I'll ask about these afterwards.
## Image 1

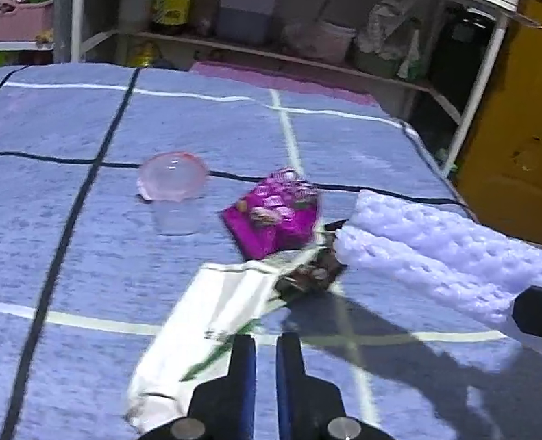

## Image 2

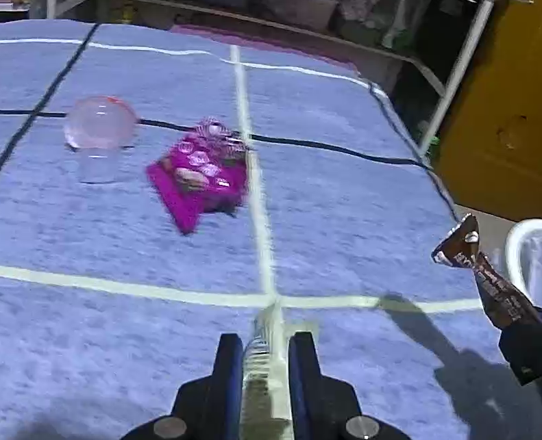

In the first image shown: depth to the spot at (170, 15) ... 1095 mm
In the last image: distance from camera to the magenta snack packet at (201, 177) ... 229 mm
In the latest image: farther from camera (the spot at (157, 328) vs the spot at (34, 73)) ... the spot at (34, 73)
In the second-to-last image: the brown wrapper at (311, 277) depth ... 240 mm
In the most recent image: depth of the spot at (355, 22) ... 1112 mm
